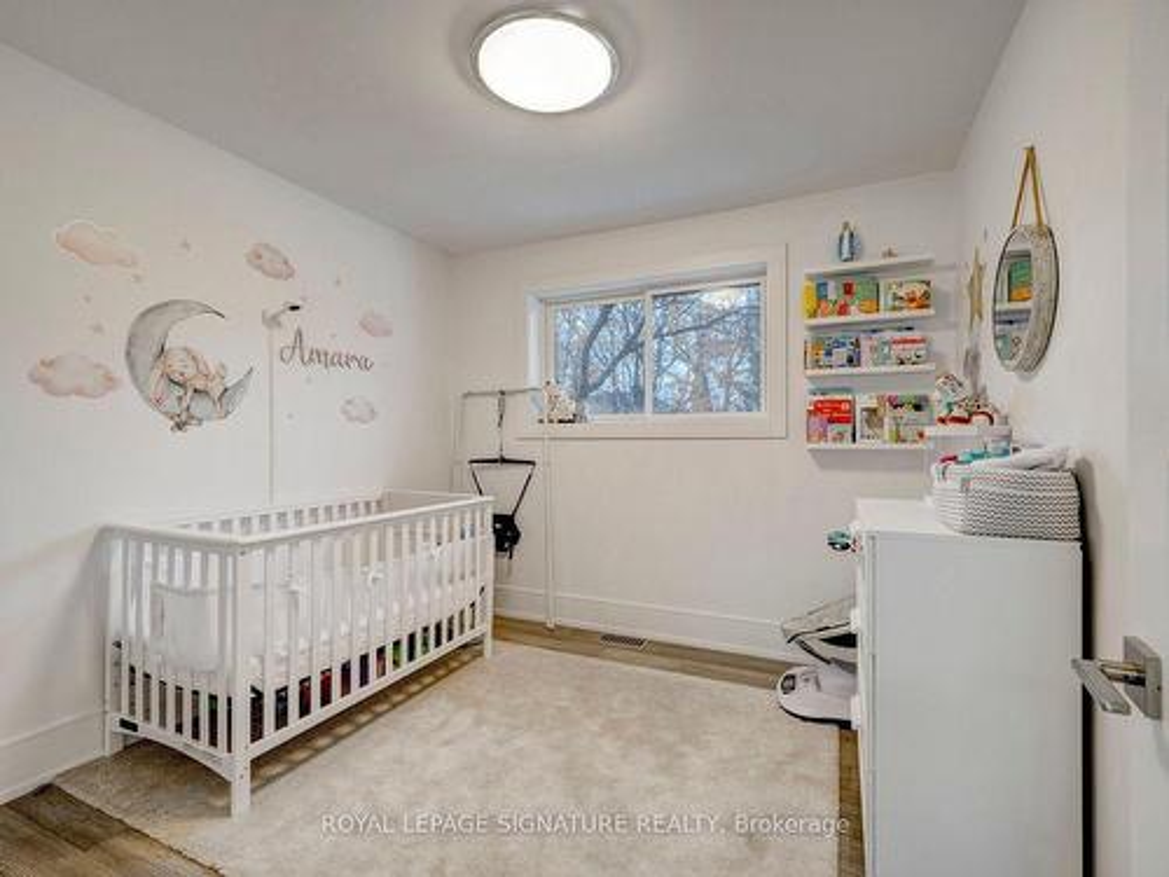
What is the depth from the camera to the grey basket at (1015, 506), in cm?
119.6
